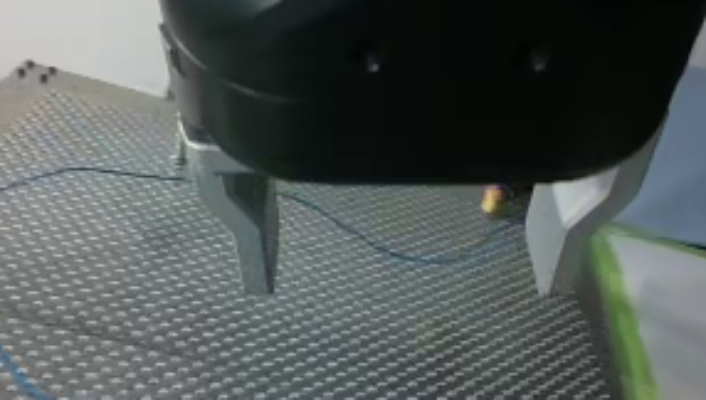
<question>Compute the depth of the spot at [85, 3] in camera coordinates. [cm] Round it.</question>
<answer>Somewhere near 148 cm.</answer>
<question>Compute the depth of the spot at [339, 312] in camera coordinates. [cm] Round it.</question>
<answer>Somewhere near 77 cm.</answer>
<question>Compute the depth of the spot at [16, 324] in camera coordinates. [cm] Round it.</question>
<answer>Somewhere near 64 cm.</answer>
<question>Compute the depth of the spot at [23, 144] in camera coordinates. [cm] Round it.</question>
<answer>Somewhere near 87 cm.</answer>
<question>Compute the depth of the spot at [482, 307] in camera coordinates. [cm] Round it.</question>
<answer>Somewhere near 85 cm.</answer>
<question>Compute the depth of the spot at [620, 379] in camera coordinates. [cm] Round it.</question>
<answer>Somewhere near 80 cm.</answer>
